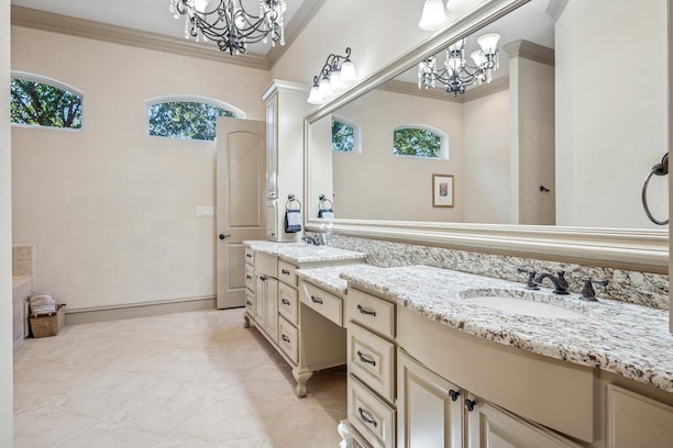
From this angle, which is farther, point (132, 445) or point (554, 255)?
point (132, 445)

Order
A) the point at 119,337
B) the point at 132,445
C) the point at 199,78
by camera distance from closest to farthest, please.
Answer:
1. the point at 132,445
2. the point at 119,337
3. the point at 199,78

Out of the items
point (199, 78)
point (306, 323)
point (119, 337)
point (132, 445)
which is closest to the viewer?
point (132, 445)

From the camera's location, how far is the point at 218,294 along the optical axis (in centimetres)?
413

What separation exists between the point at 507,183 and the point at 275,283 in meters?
1.73

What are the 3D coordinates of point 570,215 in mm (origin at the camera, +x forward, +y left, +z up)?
(1268, -863, 31)

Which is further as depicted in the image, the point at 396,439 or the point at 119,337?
the point at 119,337

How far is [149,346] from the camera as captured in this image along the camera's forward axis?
9.92ft

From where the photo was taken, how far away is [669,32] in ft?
2.47

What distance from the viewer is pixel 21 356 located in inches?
111

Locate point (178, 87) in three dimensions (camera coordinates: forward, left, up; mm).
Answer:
(4025, 1872, 1624)

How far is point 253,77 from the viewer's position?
14.5ft

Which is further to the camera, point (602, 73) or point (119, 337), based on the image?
point (119, 337)

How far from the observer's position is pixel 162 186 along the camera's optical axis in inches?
156

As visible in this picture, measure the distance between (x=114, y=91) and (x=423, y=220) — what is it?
3686mm

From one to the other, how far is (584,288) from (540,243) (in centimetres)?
27

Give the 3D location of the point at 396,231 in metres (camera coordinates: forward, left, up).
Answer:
(2.22, -0.39, -0.05)

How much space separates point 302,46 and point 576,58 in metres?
2.91

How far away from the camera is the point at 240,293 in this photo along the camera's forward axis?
14.0 feet

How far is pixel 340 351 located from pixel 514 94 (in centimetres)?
182

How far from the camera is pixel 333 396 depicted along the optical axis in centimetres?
220

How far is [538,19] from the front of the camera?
4.44 ft

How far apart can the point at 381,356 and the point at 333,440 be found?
75 cm
